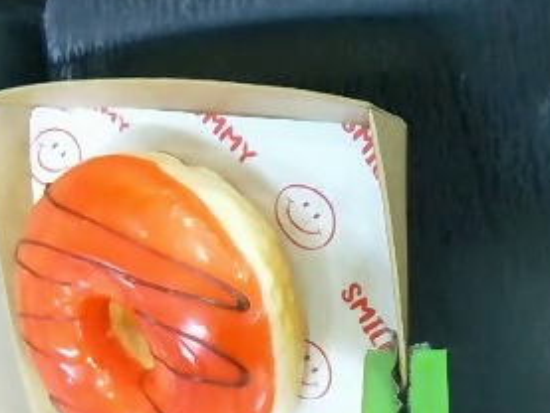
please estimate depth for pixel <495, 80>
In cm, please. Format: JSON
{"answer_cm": 18.9}
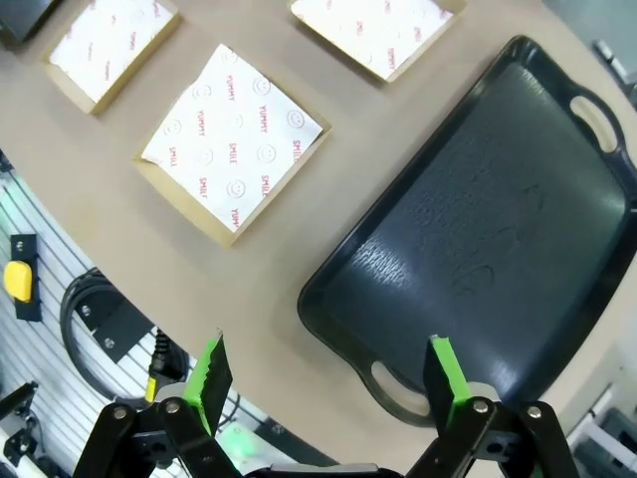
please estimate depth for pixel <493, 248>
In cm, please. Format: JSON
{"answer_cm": 33.6}
